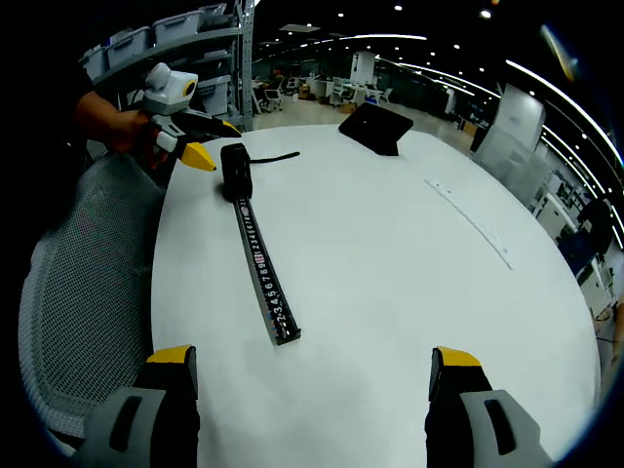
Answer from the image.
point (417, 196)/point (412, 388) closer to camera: point (412, 388)
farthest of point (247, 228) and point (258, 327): point (247, 228)
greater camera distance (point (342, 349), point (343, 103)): point (343, 103)
